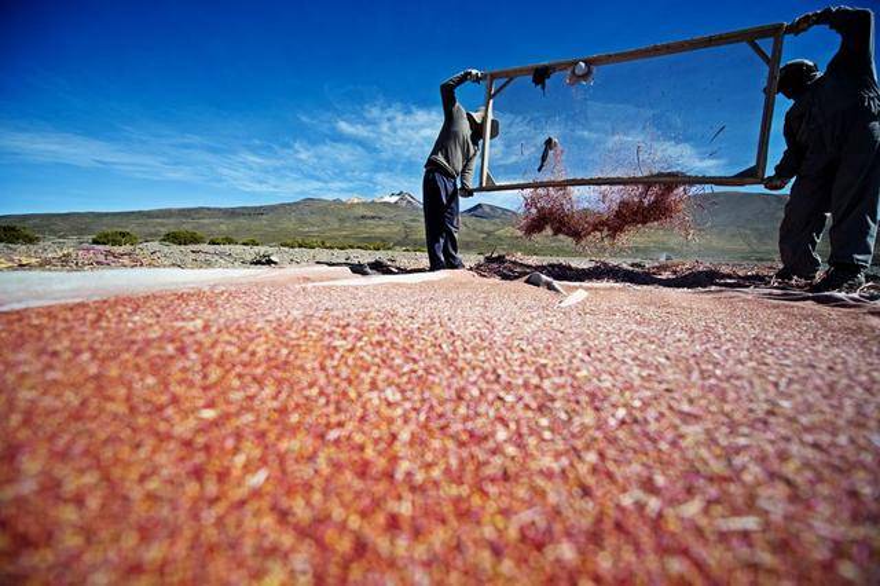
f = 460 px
What's the distance to the dark trousers @ (838,200) from the camera position?
1: 1530 cm
2: 861 cm
3: 485 cm
4: 273 cm
Answer: 4
What's the z-distance of the black work boot @ (840,279) from the camera?
1: 542 cm
2: 263 cm
Answer: 2
Which of the surface at (83,483) and the dark gray jacket @ (832,96) is at the front, depth-wise?
1: the dark gray jacket @ (832,96)
2: the surface at (83,483)
Answer: 2
What depth would a depth sensor at the camera report for the surface at (377,451)?
1: 107 cm
2: 157 cm
Answer: 1
How far off is the surface at (83,483) from the black work boot @ (840,279)?
1: 104 cm
2: 57 cm
3: 351 cm
4: 191 cm
Answer: 3
Find the depth of the surface at (403,482).
1: 363 cm
2: 103 cm
3: 193 cm
Answer: 2
camera to the surface at (176,411) distance pls
1: 14 cm
2: 27 cm
3: 107 cm
4: 54 cm
Answer: 3
